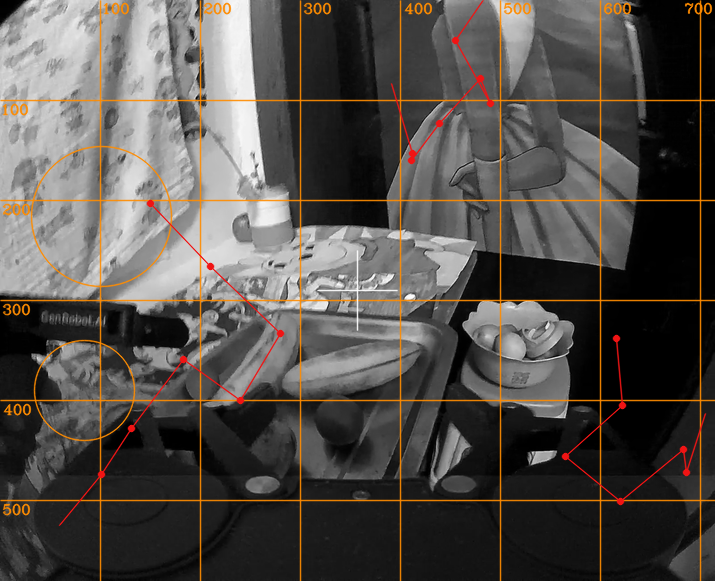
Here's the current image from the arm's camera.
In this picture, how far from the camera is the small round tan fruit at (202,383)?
234 millimeters
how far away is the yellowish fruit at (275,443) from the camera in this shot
150 millimeters
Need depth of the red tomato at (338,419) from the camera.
183 millimeters
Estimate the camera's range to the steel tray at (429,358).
251 millimeters
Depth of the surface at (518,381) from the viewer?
537 millimeters
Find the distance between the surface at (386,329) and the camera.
290 millimeters
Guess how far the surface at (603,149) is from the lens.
500 millimeters
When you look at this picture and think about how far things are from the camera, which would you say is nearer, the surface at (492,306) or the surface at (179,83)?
the surface at (179,83)
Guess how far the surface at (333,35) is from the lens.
608 millimeters
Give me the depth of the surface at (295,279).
396 millimeters
